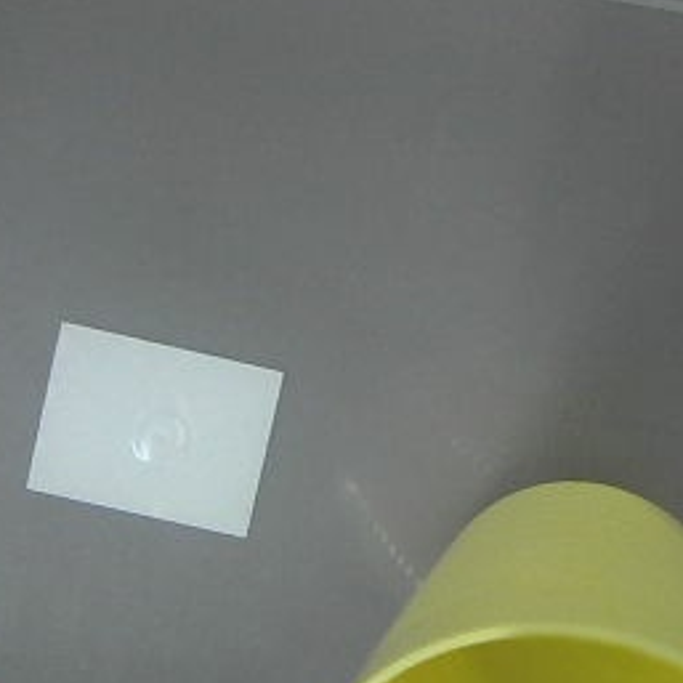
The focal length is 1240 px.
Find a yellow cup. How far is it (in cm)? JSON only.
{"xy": [564, 679], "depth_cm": 24.0}
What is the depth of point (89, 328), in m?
0.245
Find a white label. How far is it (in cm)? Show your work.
Pixel: (155, 429)
Opposite edges: (44, 405), (264, 455)
Size in the image = √((264 − 44)² + (455 − 405)²) = 226 px
Physical size ≈ 4.5 cm
Distance = focal length × physical size ÷ size in the image = 1240 × 4.5 ÷ 226 = 24.7 cm
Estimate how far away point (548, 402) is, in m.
0.249
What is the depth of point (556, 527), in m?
0.220
